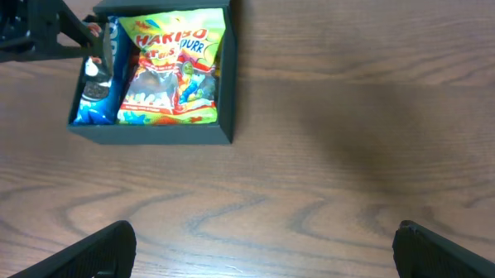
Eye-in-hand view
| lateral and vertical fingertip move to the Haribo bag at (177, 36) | left 11.4 cm; up 5.4 cm |
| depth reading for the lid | 36.8 cm |
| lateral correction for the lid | left |
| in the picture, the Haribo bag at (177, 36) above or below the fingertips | above |
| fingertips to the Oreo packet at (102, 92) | 33.0 cm |
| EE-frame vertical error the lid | up 8.9 cm |
